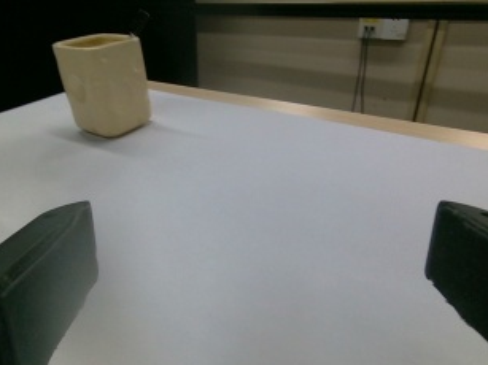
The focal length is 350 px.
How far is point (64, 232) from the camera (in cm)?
7.5
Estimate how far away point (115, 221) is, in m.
0.285
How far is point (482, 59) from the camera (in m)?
1.190
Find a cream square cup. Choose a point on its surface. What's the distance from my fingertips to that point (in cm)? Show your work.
Where the fingertips would meet: pixel (257, 210), depth ≈ 11.2 cm
Cream square cup: pixel (100, 59), depth ≈ 37.8 cm
Forward = object depth - fingertip depth = 37.8 - 11.2 = 26.6 cm
Right of the fingertips ≈ -15.0 cm
Down from the fingertips ≈ -15.0 cm
Straight-line distance = √(forward² + right² + down²) = √(26.6² + (-15.0)² + (-15.0)²) = 34.0 cm
